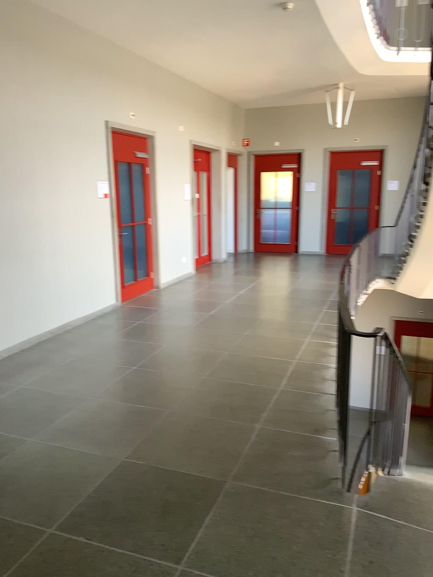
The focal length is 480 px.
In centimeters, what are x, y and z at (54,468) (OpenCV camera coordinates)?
(-95, 110, 282)

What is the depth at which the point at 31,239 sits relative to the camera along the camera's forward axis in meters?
4.97

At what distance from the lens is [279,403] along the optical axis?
12.0 feet

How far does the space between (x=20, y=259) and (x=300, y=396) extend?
121 inches

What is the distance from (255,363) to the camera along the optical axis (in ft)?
14.7

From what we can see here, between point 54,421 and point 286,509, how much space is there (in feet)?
5.84

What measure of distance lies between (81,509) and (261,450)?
3.69ft

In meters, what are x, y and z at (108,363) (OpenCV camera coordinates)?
(-1.00, 0.76, 4.50)

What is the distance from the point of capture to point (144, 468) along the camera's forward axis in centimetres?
282

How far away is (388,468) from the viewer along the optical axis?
3311mm

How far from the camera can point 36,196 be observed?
498 cm

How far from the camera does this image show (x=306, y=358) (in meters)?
4.61

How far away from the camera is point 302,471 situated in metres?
2.79

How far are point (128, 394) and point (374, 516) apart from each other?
207 cm

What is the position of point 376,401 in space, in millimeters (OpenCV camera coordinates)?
(1041, 770, 3107)

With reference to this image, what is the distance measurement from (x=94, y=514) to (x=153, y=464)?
51 centimetres

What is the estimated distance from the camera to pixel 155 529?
2312 millimetres

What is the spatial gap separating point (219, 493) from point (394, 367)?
1.30 metres
